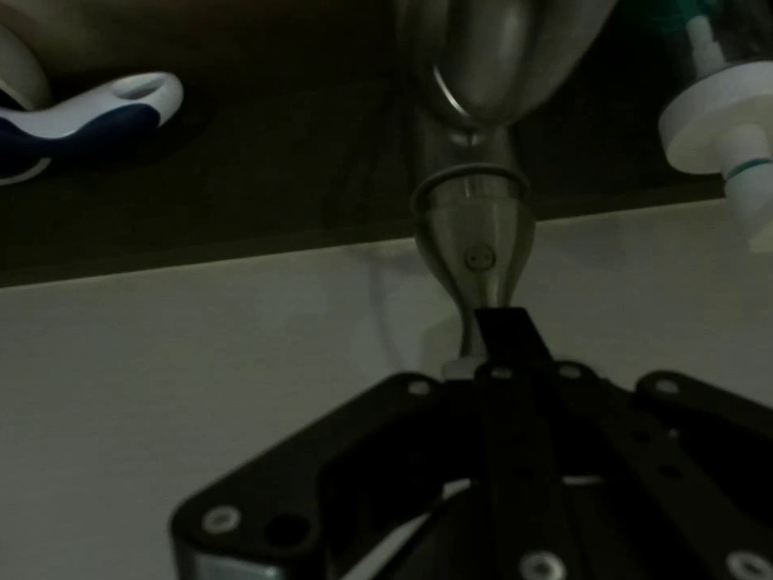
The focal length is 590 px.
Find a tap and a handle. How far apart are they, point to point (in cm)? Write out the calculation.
Tap: pixel (489, 51), depth ~ 12.0 cm
Handle: pixel (106, 118), depth ~ 31.3 cm
Difference across the image ~ 17.8 cm
Depth difference = 31.3 - 12.0 = 19.3 cm
Straight-line distance = sqrt(difference across the image**2 + depth difference**2) = sqrt(17.8**2 + 19.3**2) = 26.3 cm
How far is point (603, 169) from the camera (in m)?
0.330
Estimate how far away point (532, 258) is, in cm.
34.5
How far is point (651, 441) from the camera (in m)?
0.097
